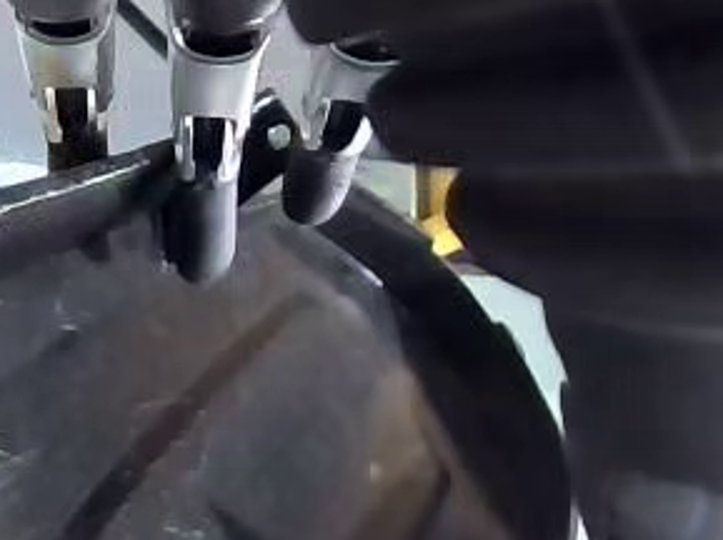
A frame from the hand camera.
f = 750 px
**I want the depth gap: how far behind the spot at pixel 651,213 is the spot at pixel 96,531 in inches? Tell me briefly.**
Around 2.3 in deeper.

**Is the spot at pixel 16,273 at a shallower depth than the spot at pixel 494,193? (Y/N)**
N

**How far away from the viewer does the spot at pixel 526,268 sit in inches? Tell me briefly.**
Depth: 3.1 in.

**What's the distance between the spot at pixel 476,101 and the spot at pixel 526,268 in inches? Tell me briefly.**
Best guess: 0.7 in.

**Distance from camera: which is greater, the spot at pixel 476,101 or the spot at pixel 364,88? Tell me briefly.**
The spot at pixel 364,88, by depth.

